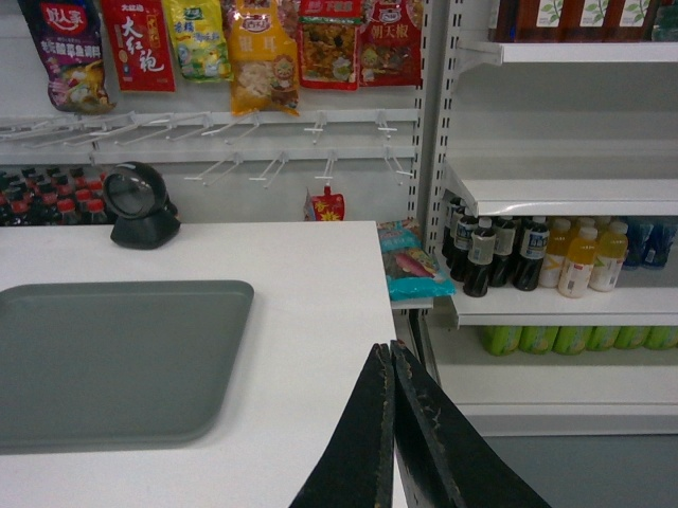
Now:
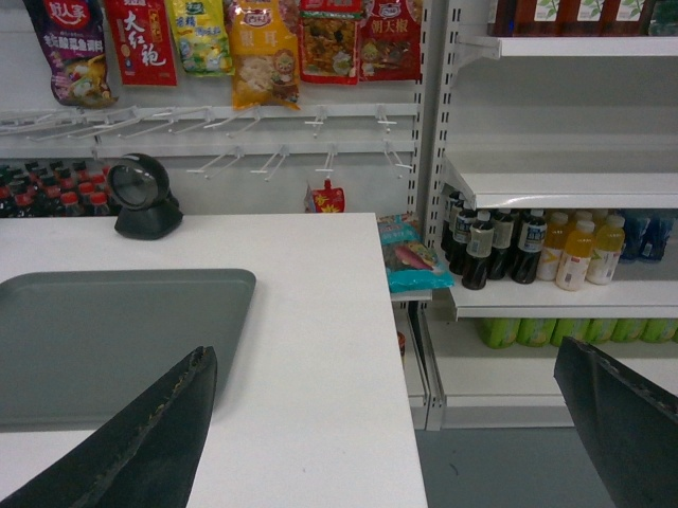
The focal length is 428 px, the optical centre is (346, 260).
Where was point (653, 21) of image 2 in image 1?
[656, 26]
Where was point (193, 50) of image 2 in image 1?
[191, 55]
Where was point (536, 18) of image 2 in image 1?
[538, 24]
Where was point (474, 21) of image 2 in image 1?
[475, 26]
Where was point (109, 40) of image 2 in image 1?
[107, 46]
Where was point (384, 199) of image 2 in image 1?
[384, 205]
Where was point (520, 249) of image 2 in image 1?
[522, 256]
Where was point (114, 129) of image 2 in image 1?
[112, 136]
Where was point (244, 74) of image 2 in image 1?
[242, 80]
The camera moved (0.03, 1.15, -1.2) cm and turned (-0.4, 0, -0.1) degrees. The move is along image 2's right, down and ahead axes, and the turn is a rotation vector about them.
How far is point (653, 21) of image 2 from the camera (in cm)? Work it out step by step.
Match in image 1: (656, 26)
Lens distortion: small
With the camera's turn undone = (656, 26) rotated by (0.4, 0, 0.1) degrees = (658, 23)
Disparity in x = 658 - 653 = 5 px, too small to triangulate
Depth ≈ 83.7 cm
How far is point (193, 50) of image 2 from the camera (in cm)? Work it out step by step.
Match in image 1: (191, 55)
Lens distortion: small
With the camera's turn undone = (191, 55) rotated by (0.4, 0, 0.1) degrees = (191, 51)
Disparity in x = 191 - 193 = -2 px, too small to triangulate
Depth ≈ 99.3 cm
